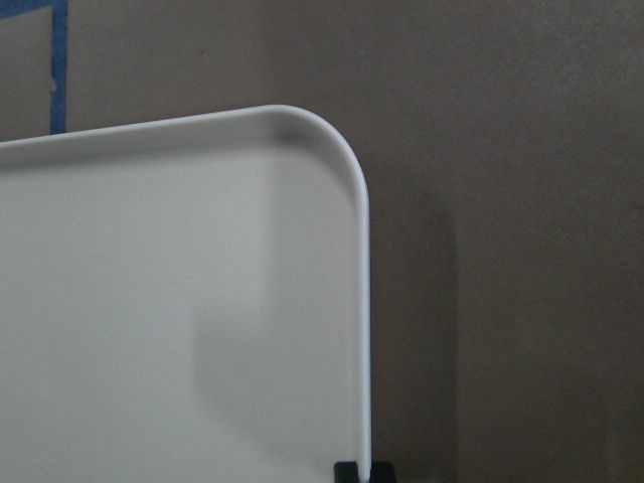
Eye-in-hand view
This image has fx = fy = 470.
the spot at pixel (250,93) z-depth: 18.8 centimeters
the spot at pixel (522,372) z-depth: 14.6 centimeters
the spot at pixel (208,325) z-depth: 18.4 centimeters
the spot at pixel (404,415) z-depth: 15.9 centimeters
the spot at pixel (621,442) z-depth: 13.6 centimeters
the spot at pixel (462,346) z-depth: 15.3 centimeters
